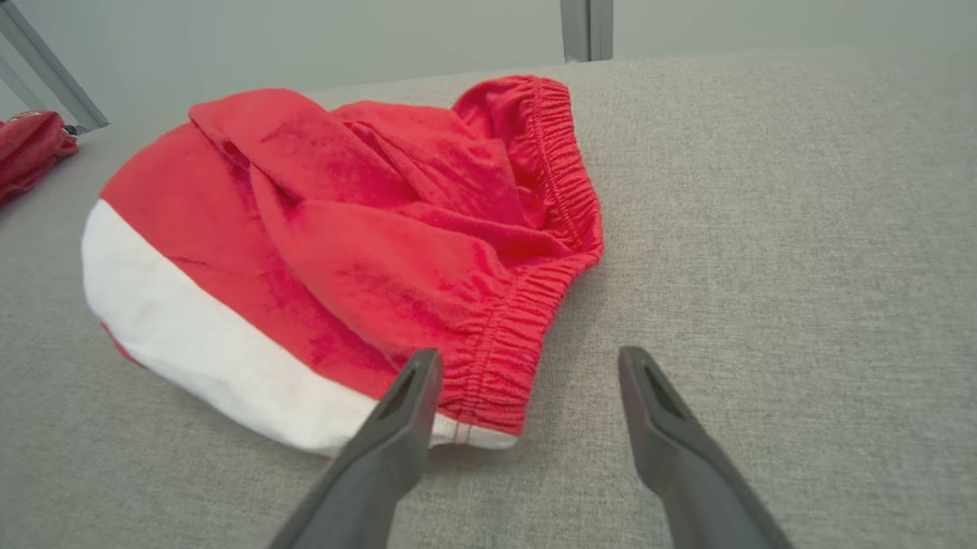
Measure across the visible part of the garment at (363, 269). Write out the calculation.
True size ≈ 19.0 cm
Endpoints: (85, 284), (599, 257)
Apparent size = √((599 - 85)² + (284 - 257)²) = 515 px
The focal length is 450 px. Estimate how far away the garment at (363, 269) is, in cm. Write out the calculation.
Depth = focal length · true size / apparent size = 450 · 19.0 / 515 = 16.6 cm
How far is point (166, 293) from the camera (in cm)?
15.8
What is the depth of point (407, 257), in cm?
14.9
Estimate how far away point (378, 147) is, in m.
0.184
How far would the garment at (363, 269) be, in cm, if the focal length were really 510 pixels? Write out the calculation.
Depth = focal length · true size / apparent size = 510 · 19.0 / 515 = 18.8 cm
